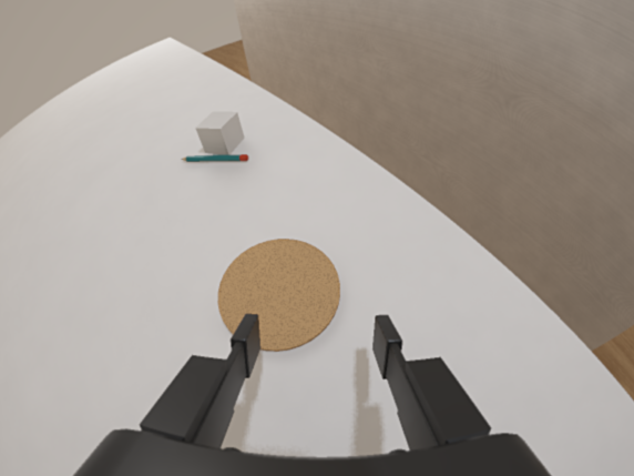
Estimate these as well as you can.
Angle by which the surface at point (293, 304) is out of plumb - 90 deg
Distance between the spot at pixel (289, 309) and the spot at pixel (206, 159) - 21.1cm
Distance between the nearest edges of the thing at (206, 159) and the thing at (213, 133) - 0.5cm
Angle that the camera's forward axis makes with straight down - 37 deg
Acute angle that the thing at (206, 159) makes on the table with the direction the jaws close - 9 deg
